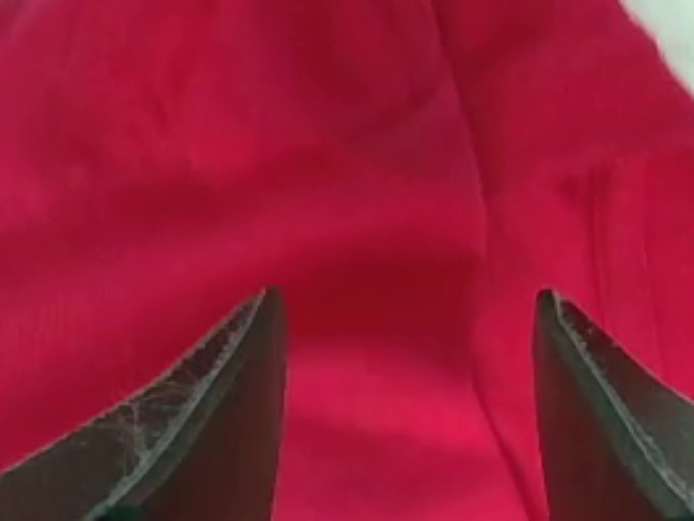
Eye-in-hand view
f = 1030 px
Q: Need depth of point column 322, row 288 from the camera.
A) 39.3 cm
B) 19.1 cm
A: B) 19.1 cm
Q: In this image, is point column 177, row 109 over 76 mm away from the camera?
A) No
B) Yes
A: B) Yes
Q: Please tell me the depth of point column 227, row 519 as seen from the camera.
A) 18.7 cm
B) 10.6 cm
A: B) 10.6 cm
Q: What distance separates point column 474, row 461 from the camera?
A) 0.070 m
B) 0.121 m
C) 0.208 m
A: C) 0.208 m
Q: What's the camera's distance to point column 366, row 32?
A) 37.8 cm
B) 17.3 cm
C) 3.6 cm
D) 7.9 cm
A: B) 17.3 cm
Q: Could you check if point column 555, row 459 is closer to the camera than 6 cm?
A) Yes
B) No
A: B) No
